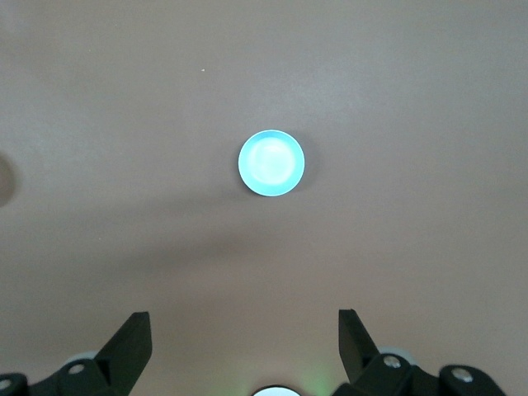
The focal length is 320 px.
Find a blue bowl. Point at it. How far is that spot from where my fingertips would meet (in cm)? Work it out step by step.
Where the fingertips would meet: pixel (245, 315), depth: about 16.4 cm
Blue bowl: pixel (272, 164), depth: about 61.2 cm
Ahead = object depth - fingertip depth = 61.2 - 16.4 = 44.8 cm
Right of the fingertips: about 2.3 cm
Down from the fingertips: about -12.6 cm
Straight-line distance = sqrt(ahead^2 + right^2 + down^2) = sqrt(44.8^2 + 2.3^2 + (-12.6)^2) = 46.6 cm
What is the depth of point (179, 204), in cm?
63.9
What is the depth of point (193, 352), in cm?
70.0
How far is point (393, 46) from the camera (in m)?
0.581
